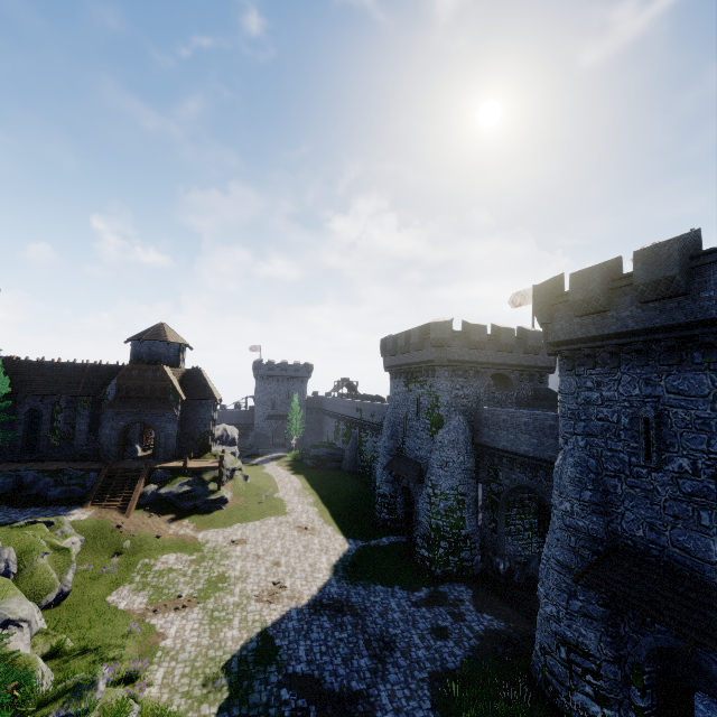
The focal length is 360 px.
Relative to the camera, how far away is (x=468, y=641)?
1728 centimetres

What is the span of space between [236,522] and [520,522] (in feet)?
72.5

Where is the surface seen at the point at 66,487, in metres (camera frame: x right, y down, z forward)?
(-22.39, 9.93, 27.50)

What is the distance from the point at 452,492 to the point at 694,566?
1406 cm

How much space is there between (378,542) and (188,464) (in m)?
18.8

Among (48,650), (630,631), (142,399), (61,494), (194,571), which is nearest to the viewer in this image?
(630,631)

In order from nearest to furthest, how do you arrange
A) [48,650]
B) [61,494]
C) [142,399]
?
[48,650] < [61,494] < [142,399]

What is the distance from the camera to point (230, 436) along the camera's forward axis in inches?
1818

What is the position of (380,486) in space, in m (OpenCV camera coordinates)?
(2.00, 11.75, 32.84)

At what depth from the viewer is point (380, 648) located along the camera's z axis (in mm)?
16500

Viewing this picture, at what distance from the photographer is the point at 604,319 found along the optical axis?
45.5ft

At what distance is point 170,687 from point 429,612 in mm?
12537

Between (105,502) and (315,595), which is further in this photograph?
(105,502)

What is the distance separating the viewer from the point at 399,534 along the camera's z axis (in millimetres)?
29406

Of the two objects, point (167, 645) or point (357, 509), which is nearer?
point (167, 645)

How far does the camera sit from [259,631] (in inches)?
661

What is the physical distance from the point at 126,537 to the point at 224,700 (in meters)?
15.9

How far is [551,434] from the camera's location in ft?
65.1

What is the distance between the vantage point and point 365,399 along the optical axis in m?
62.7

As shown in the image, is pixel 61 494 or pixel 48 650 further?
pixel 61 494

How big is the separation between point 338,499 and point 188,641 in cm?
2296

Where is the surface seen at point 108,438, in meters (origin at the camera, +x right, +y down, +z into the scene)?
(-22.85, 7.31, 32.72)

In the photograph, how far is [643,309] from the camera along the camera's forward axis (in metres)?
12.5
